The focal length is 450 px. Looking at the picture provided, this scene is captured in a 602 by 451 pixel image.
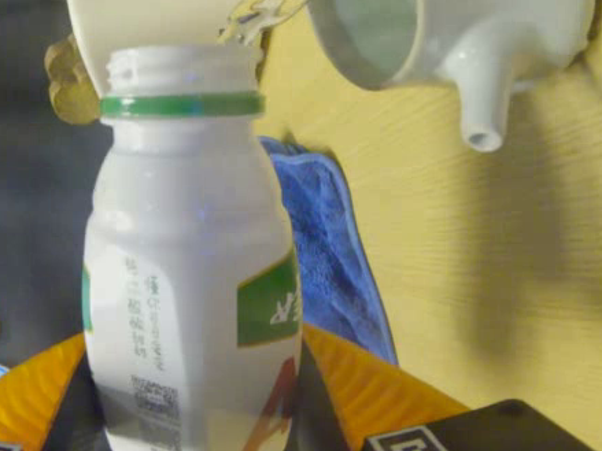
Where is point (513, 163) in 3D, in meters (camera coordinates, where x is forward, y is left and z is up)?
(0.176, -0.094, 0.025)

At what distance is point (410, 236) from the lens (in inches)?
11.64

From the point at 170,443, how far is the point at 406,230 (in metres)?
0.227

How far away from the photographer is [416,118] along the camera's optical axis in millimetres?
237

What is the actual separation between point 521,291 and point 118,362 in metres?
0.180

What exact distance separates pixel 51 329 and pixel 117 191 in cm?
47.1

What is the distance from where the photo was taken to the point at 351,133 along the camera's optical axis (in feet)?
1.057

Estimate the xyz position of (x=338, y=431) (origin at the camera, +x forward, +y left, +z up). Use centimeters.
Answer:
(9.1, -1.1, -5.4)

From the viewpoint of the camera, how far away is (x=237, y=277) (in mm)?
93

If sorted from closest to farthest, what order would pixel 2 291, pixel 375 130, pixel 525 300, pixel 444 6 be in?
pixel 444 6
pixel 525 300
pixel 375 130
pixel 2 291

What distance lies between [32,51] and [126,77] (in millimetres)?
574

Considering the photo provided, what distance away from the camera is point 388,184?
29.8 cm

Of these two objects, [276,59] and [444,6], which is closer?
[444,6]

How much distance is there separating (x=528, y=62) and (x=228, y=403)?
12.4 centimetres

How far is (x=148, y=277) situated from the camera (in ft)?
0.290

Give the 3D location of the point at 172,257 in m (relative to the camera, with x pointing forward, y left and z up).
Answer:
(0.087, 0.026, -0.008)

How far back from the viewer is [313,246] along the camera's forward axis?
15.32 inches

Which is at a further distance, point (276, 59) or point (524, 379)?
point (276, 59)

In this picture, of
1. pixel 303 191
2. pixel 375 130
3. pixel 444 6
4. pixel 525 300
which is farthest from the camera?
pixel 303 191

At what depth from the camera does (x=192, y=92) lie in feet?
0.283

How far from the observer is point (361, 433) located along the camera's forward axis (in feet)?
0.293

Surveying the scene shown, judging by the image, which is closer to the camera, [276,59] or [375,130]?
[375,130]

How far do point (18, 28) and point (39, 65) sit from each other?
8.9 cm
